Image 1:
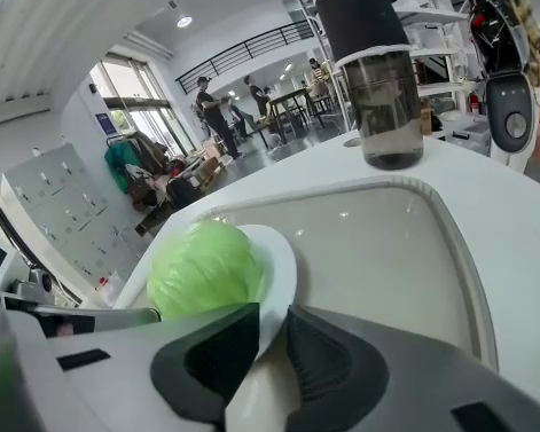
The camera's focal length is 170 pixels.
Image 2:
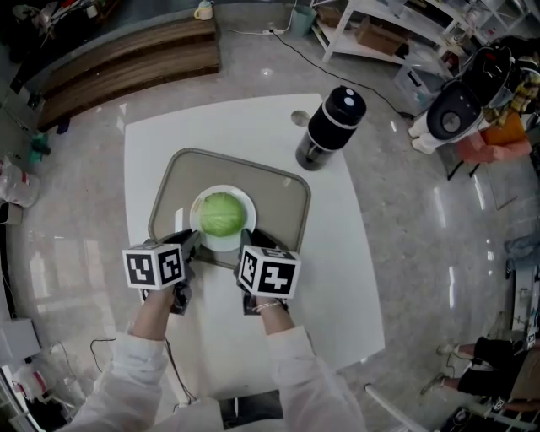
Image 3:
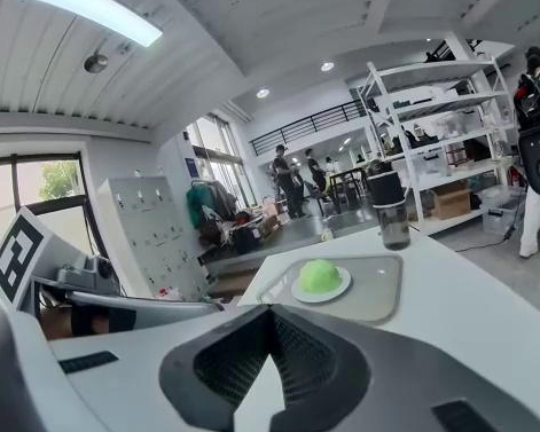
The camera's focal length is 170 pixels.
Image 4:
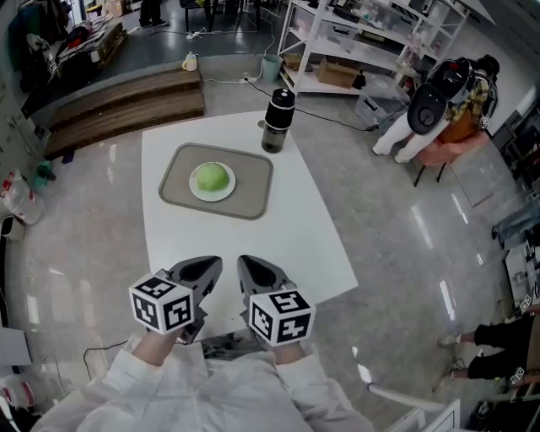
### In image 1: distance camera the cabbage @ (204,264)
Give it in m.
0.117 meters

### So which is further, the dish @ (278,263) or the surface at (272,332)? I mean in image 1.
the dish @ (278,263)

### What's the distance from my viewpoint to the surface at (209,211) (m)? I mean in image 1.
0.322 meters

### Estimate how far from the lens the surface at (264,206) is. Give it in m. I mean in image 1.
0.252 meters

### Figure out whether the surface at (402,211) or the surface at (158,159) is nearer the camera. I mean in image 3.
the surface at (402,211)

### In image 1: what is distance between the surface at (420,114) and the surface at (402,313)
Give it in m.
0.214 meters

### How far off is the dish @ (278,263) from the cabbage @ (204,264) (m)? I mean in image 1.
0.056 meters

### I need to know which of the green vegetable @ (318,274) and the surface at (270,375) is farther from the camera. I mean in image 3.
the green vegetable @ (318,274)

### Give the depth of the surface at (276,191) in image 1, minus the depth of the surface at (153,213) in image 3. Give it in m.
-1.646 meters

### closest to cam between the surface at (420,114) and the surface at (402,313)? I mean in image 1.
the surface at (402,313)

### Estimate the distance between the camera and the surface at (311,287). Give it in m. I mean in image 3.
0.386 meters

